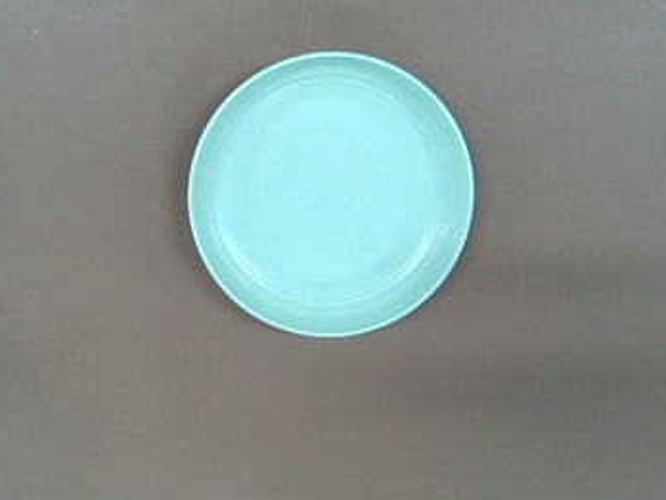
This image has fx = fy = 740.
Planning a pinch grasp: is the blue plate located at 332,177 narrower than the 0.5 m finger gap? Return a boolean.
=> True
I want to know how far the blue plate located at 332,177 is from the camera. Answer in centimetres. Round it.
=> It's about 53 cm away.
